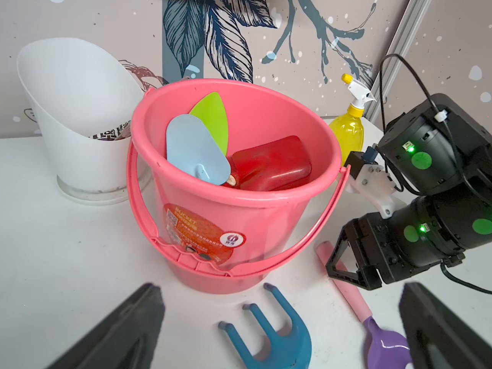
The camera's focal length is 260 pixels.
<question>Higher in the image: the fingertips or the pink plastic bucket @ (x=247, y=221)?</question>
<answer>the pink plastic bucket @ (x=247, y=221)</answer>
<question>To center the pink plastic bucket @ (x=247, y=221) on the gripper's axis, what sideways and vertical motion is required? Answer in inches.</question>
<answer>left 1.1 inches; down 2.3 inches</answer>
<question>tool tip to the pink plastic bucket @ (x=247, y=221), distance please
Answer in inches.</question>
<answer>4.8 inches</answer>
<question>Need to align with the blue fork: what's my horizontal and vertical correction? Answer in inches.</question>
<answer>right 0.1 inches; down 7.8 inches</answer>
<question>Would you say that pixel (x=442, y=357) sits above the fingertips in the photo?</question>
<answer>no</answer>
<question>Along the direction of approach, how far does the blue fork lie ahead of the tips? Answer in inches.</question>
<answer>2.8 inches</answer>
